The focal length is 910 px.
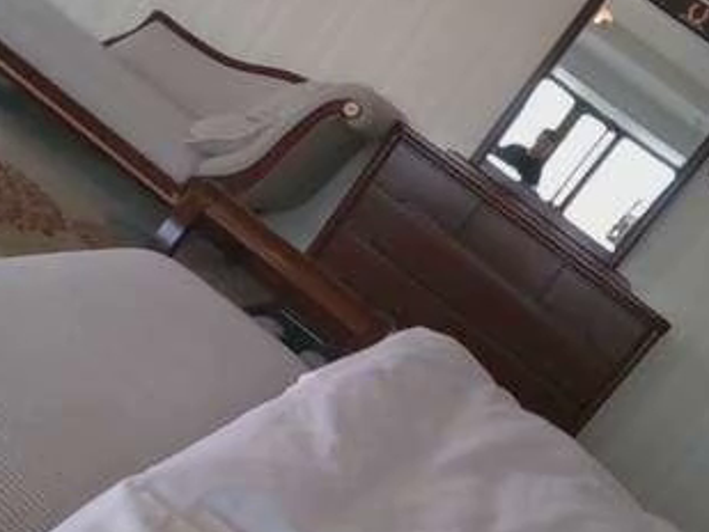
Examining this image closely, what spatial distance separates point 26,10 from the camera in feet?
11.239

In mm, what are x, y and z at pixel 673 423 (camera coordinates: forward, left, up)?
(3500, -1238, -613)

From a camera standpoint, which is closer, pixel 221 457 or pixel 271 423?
pixel 221 457

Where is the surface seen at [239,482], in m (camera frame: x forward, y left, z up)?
(0.669, 0.087, -0.164)

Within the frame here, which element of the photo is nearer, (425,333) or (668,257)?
(425,333)

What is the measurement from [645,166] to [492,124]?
1.944 feet

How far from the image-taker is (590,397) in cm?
308.3

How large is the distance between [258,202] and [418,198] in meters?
0.558

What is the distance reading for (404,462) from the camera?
38.93 inches

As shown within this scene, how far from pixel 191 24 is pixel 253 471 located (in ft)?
11.130

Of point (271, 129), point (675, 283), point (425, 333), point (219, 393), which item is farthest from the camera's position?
point (675, 283)

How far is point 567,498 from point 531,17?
265.9 cm

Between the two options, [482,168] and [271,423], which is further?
[482,168]

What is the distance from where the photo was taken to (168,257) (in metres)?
1.739

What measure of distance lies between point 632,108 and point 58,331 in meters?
2.805

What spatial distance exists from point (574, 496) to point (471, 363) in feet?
1.303

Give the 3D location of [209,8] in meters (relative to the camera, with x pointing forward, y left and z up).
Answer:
(3.817, 0.592, 1.044)

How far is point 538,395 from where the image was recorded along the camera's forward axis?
3.112 m

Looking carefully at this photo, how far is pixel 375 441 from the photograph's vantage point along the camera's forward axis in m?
0.956

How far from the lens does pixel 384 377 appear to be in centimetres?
115.3

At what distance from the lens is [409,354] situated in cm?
135.3

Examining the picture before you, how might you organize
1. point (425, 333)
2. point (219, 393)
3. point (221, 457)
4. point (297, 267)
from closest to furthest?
point (221, 457), point (219, 393), point (425, 333), point (297, 267)

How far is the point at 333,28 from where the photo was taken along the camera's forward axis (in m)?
3.718
